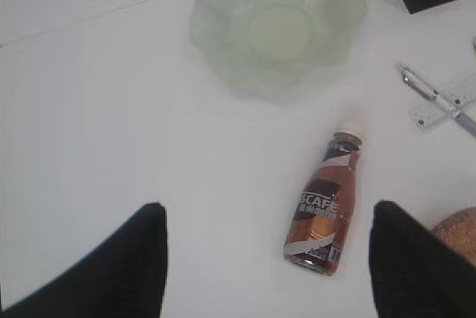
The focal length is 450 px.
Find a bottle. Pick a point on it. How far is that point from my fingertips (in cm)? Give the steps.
Where the fingertips would meet: at (268, 234), depth ≈ 12.0 cm
Bottle: at (313, 245), depth ≈ 44.2 cm
Forward = object depth − fingertip depth = 44.2 − 12.0 = 32.2 cm
Right of the fingertips ≈ 5.0 cm
Down from the fingertips ≈ 9.5 cm
Total distance = √(forward² + right² + down²) = √(32.2² + 5.0² + 9.5²) = 33.9 cm
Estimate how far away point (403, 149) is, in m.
0.527
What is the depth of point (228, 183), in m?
0.535
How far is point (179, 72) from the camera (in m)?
0.600
